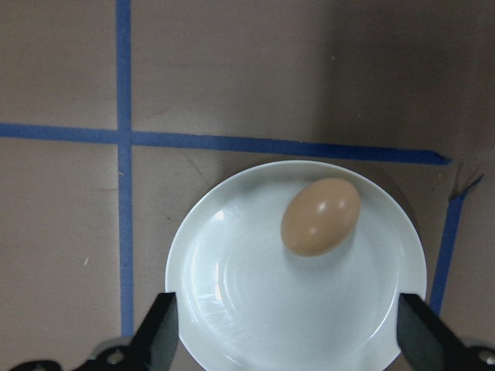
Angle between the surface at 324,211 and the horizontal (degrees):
16
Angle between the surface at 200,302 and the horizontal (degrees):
7
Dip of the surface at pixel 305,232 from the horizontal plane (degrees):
19
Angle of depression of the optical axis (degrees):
77
